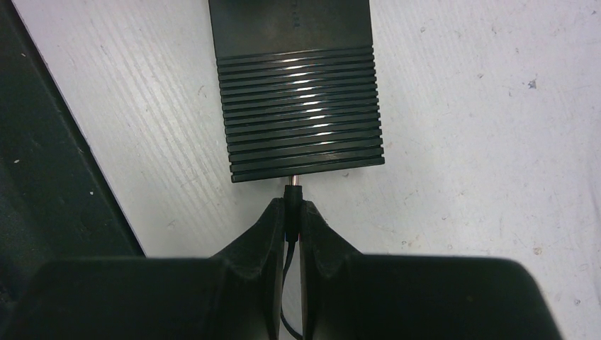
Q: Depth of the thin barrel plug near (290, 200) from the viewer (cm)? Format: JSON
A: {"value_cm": 13.8}
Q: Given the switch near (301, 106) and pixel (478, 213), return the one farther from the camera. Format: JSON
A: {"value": "pixel (478, 213)"}
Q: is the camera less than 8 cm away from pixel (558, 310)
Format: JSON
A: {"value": false}
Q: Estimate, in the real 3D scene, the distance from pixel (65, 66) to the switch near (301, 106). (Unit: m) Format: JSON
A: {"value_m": 0.110}
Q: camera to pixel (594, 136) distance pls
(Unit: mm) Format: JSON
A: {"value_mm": 172}
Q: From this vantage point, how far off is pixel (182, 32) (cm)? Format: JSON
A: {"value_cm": 14.3}
